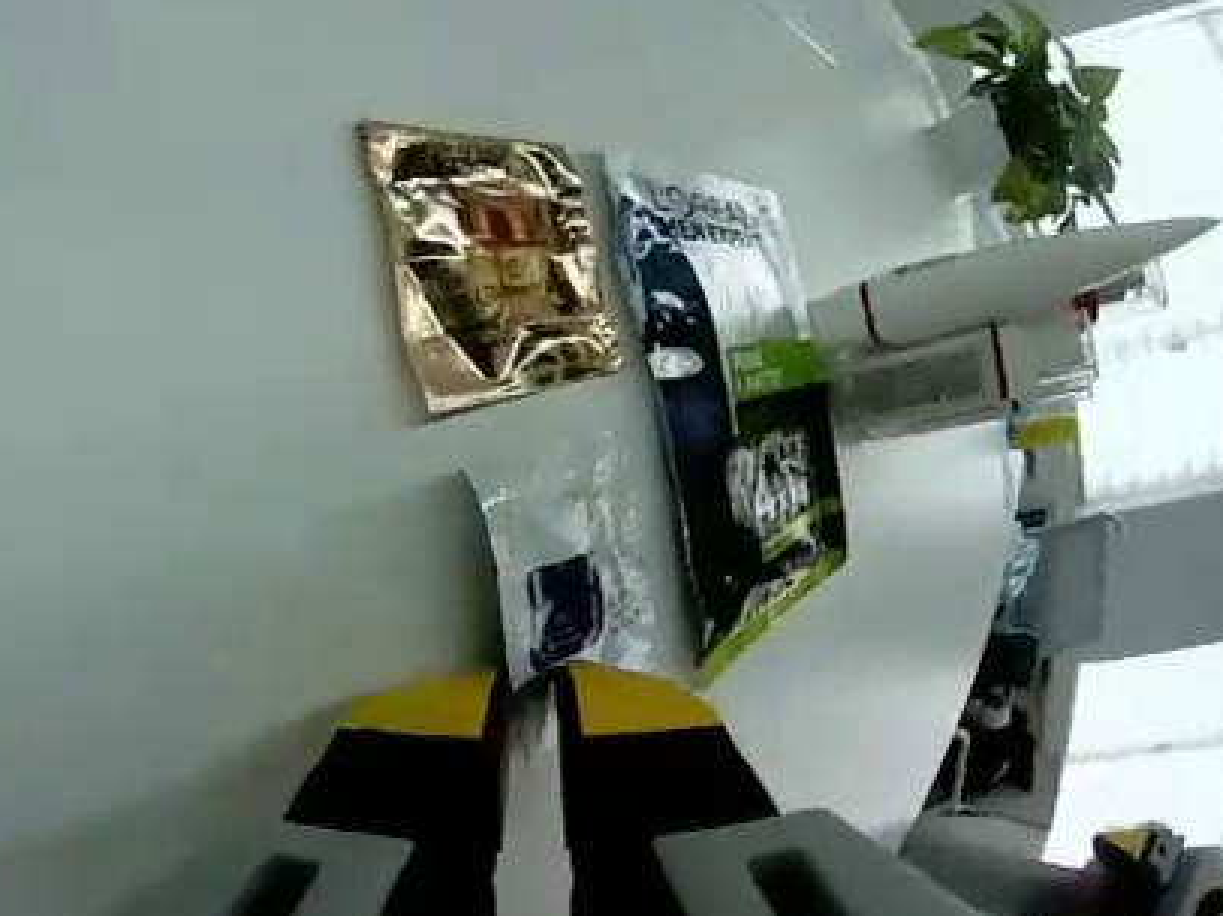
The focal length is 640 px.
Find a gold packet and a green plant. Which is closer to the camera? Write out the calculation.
Gold packet: pixel (492, 245), depth ≈ 14.1 cm
Green plant: pixel (1010, 49), depth ≈ 68.6 cm
Depths: 14.1 < 68.6
Closer to the camera: gold packet
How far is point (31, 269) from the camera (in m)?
0.078
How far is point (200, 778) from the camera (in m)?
0.079
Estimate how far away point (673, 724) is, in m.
0.083
